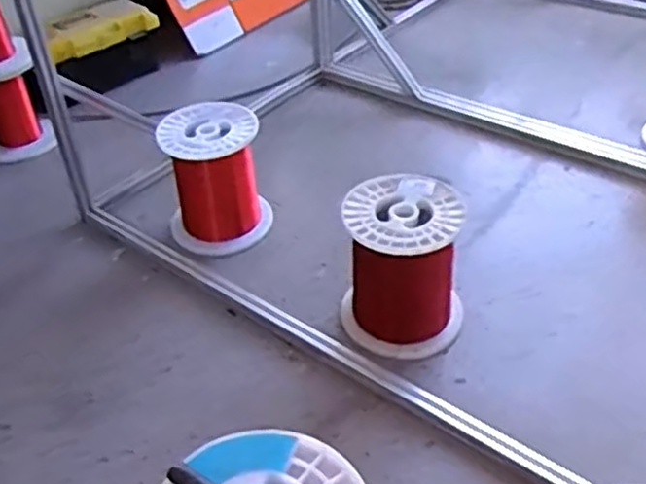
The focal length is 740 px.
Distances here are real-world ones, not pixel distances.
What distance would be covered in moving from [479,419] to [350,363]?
0.719ft

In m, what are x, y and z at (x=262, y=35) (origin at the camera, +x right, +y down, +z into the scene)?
(-0.185, -0.630, 2.227)

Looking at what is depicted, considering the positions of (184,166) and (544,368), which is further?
(184,166)

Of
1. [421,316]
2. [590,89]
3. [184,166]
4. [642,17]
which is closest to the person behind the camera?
[421,316]

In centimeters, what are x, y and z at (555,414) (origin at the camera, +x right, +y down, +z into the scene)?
(35.5, 26.5, 115.4)

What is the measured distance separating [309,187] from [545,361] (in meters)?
0.648

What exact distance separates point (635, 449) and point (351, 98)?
1.110 meters

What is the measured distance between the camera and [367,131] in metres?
1.754

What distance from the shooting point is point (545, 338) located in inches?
50.32

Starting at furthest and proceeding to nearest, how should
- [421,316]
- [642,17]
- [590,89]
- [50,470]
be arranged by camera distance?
[642,17] > [590,89] > [421,316] > [50,470]

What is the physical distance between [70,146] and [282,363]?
2.850 feet

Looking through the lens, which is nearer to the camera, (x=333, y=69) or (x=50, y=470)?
(x=50, y=470)

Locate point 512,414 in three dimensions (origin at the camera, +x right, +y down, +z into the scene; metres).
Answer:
(0.291, 0.266, 1.157)

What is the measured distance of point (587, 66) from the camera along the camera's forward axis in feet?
6.550

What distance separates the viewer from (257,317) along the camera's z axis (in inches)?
52.87

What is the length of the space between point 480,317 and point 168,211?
2.314 ft

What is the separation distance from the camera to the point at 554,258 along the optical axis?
1.415 meters

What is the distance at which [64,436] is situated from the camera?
114.0 centimetres

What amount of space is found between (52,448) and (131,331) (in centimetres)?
24.7

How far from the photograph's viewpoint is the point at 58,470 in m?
1.105

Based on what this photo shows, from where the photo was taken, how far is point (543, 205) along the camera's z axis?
60.91 inches

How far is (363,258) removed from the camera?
118.6 cm
